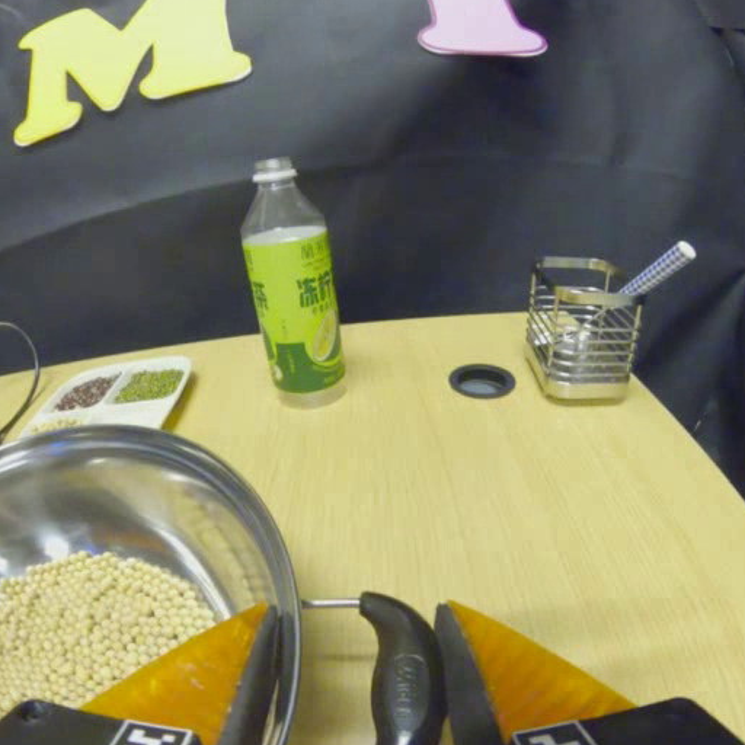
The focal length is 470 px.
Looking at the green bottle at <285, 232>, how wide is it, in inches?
Approximately 2.3 in
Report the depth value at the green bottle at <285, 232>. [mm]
Approximately 290 mm
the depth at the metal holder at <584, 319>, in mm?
Approximately 303 mm
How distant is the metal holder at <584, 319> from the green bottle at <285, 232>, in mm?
Approximately 222 mm
